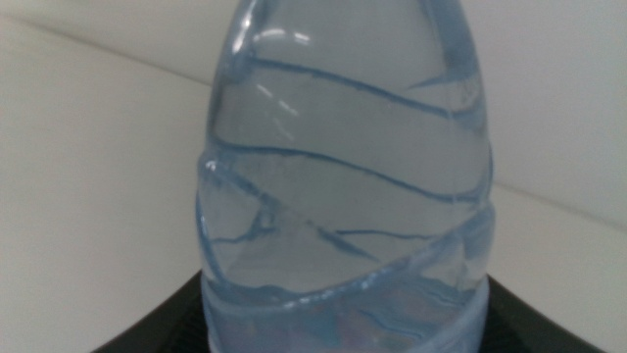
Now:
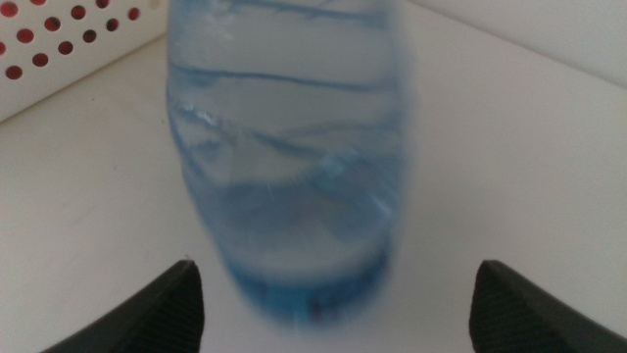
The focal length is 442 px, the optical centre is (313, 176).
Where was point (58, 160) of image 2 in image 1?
out of view
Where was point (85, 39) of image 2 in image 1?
out of view
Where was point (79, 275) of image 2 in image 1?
out of view
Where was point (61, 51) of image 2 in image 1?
out of view
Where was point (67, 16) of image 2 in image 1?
out of view
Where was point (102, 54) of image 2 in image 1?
out of view
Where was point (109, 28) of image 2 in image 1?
out of view
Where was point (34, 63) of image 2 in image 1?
out of view
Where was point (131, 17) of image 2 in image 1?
out of view
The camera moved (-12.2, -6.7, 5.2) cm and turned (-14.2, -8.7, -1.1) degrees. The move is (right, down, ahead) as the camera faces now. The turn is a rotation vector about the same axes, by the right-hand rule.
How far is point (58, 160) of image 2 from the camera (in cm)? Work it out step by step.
In image 1: out of view, so can't triangulate
Depth by eye ≈ 25.6 cm
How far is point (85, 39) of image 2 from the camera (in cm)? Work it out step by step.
In image 1: out of view, so can't triangulate
Depth by eye ≈ 29.0 cm
